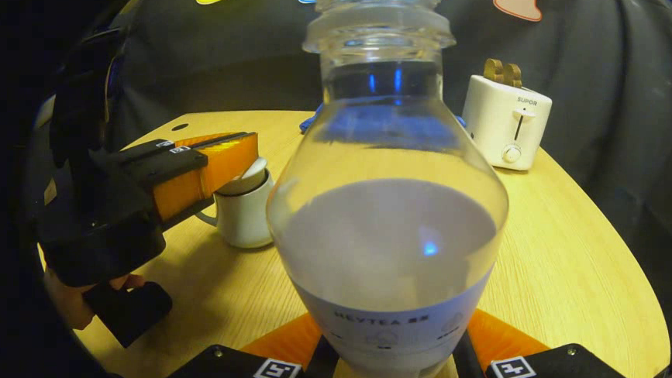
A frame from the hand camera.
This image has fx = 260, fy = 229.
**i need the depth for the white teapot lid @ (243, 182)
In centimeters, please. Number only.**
19.7

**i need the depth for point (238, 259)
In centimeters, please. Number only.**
21.7

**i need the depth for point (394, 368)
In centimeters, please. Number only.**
7.6

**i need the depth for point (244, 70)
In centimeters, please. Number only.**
55.7

